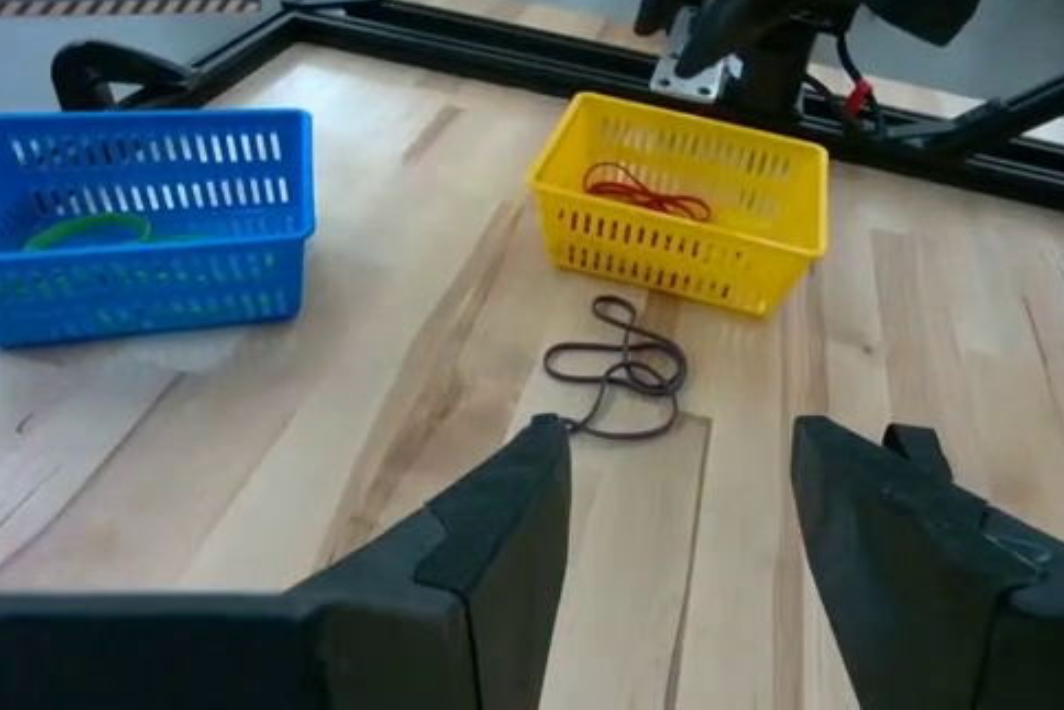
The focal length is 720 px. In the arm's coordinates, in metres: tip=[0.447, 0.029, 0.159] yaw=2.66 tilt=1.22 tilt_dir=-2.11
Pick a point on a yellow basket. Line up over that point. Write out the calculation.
Yellow basket: pixel (733, 260)
Spot straight below the gripper: below the picture
Offset right in the picture ≈ 0.064 m
Offset up in the picture ≈ 0.222 m
Picture right, in the arm's axes = (cos(yaw), sin(yaw)) = (cos(2.66), sin(2.66)) = (-0.886, 0.463)
Picture up, in the arm's axes = (-sin(yaw), cos(yaw)) = (-0.463, -0.886)
Move = offset right * picture right + offset up * picture up = 0.064 * (-0.886, 0.463) + 0.222 * (-0.463, -0.886) = (-0.159, -0.167) m
Target = tip + move = (0.447, 0.029) + (-0.159, -0.167) = (0.288, -0.138) m
Distance to move = sqrt((-0.159)^2 + (-0.167)^2) = 0.231 m
Lined up before the move (within 0.02 m)? 0.231 >= 0.02, so no
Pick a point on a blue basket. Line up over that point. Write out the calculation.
Blue basket: pixel (201, 170)
Spot straight below the gripper: below the picture
Offset right in the picture ≈ -0.212 m
Offset up in the picture ≈ 0.261 m
Picture right, in the arm's axes = (cos(yaw), sin(yaw)) = (cos(2.66), sin(2.66)) = (-0.886, 0.463)
Picture up, in the arm's axes = (-sin(yaw), cos(yaw)) = (-0.463, -0.886)
Move = offset right * picture right + offset up * picture up = -0.212 * (-0.886, 0.463) + 0.261 * (-0.463, -0.886) = (0.067, -0.329) m
Target = tip + move = (0.447, 0.029) + (0.067, -0.329) = (0.514, -0.300) m
Distance to move = sqrt(0.067^2 + (-0.329)^2) = 0.336 m
Lined up before the move (within 0.02 m)? 0.336 >= 0.02, so no
